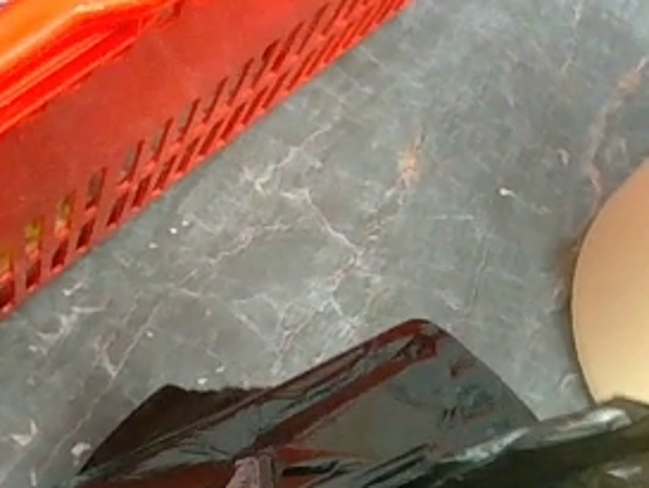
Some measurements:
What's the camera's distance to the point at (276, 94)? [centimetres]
Its depth is about 46.8 cm.

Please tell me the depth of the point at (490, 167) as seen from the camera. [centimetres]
52.8 cm from the camera.

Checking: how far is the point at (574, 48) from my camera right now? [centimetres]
About 58.2 cm from the camera.

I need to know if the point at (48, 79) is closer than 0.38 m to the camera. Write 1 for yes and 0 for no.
1

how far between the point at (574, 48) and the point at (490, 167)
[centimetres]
About 10.8 cm.

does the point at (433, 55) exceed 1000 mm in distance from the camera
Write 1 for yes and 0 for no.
0

